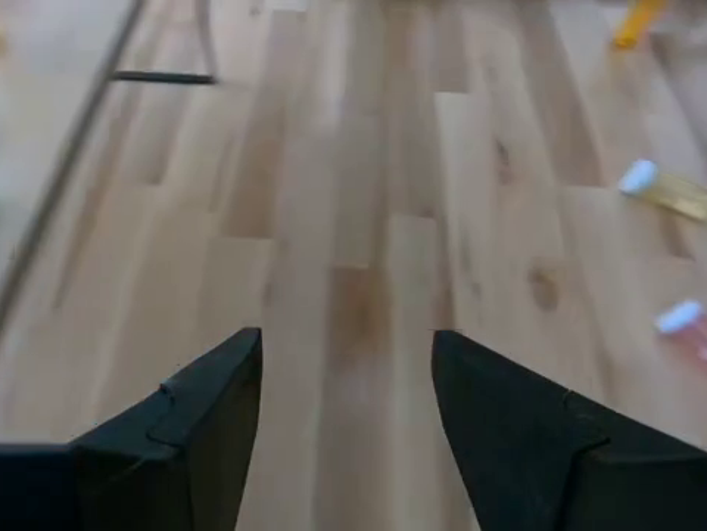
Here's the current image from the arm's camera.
Q: distance camera the spot at [679, 378]
A: 322 mm
Q: I need to know: is the spot at [0, 176] nearer the camera than the spot at [62, 347] is? Yes or no?
A: yes
Q: depth of the spot at [36, 211]
A: 173 mm
Q: What distance is the spot at [526, 34] from the camera at?
A: 501 mm
Q: Estimate the camera's range to the spot at [173, 339].
A: 302 mm
Q: At what distance from the camera does the spot at [120, 120] appear?
A: 396 mm
Q: I need the actual distance from the spot at [173, 339] to the spot at [0, 176], not the on-screen one.
A: 151 mm
Q: Let me check the distance from the spot at [36, 211] to the spot at [679, 378].
A: 375 mm
